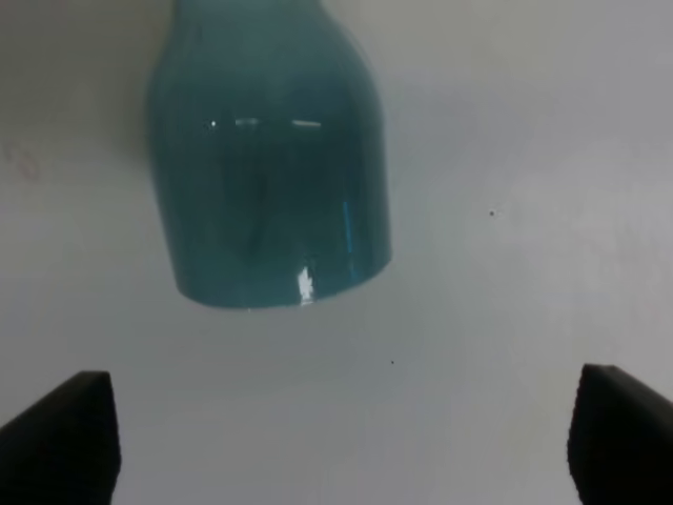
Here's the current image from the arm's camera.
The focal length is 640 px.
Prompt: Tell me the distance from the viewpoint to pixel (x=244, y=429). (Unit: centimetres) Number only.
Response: 26.4

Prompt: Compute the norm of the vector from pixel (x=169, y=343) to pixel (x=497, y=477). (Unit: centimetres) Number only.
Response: 14.7

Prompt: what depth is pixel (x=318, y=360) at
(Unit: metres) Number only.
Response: 0.255

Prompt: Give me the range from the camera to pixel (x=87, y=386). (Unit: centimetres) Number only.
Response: 11.6

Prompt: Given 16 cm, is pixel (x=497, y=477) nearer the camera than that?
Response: no

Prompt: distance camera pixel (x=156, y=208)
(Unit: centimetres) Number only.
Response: 23.5

